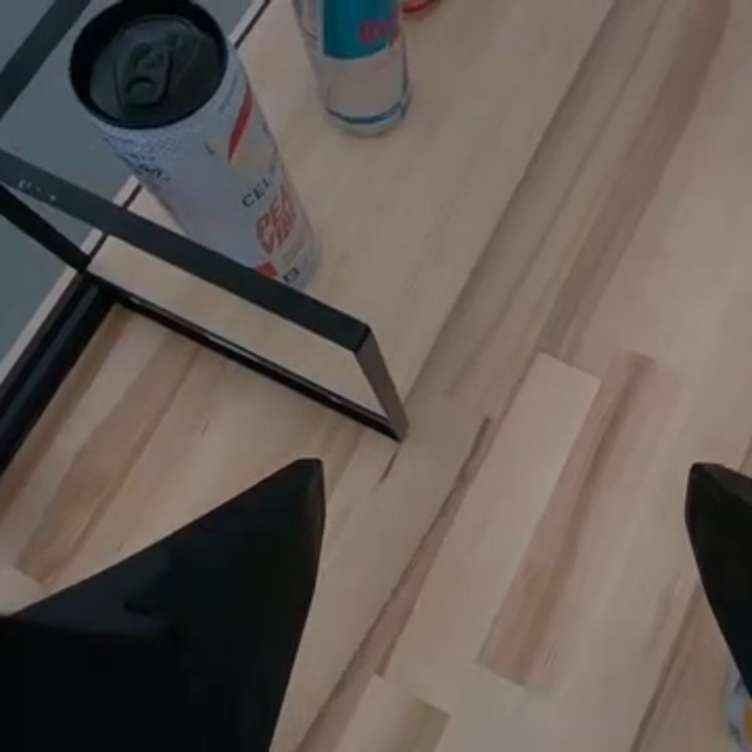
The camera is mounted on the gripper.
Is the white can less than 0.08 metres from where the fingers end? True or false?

False.

